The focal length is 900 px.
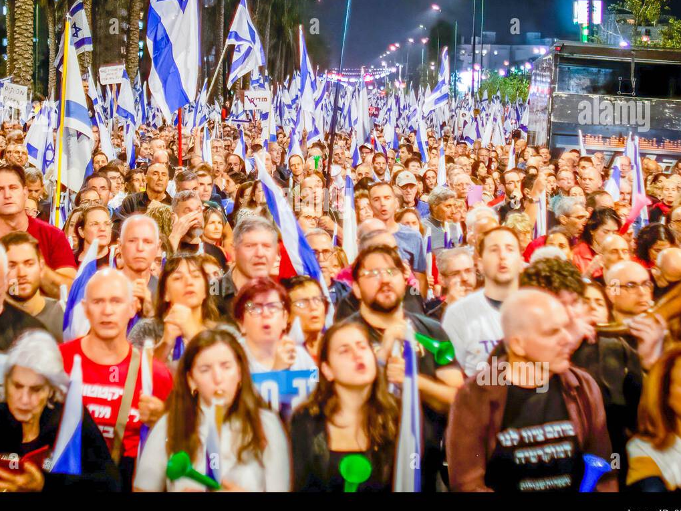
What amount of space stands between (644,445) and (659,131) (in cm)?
1275

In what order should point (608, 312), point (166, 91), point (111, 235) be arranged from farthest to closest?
point (166, 91), point (111, 235), point (608, 312)

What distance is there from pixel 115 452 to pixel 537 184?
16.0 ft

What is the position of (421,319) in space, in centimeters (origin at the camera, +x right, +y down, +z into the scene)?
(38, 30, 424)

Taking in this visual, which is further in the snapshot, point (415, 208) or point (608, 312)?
point (415, 208)

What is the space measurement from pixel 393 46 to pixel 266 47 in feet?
126

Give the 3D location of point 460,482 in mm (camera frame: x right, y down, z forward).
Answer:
(492, 930, 3738)

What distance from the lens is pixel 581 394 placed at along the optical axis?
12.4 ft

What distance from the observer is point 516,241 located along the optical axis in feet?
15.0

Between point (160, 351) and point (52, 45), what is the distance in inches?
1044

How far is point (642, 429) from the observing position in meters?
3.86

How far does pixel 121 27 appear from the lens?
128 feet

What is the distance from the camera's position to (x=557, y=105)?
16.2 metres

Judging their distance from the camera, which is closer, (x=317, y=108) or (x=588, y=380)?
(x=588, y=380)

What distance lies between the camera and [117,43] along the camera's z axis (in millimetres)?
36546

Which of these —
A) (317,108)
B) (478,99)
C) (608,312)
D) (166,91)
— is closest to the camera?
(608,312)

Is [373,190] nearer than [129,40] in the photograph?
Yes

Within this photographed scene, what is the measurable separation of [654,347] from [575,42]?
1326 centimetres

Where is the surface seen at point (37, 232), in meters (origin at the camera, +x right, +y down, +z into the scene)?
(-1.81, -0.14, 5.33)

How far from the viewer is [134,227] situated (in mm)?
4665

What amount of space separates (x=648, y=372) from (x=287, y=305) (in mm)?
1604

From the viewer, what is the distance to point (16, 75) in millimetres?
17925

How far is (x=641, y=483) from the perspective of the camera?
151 inches
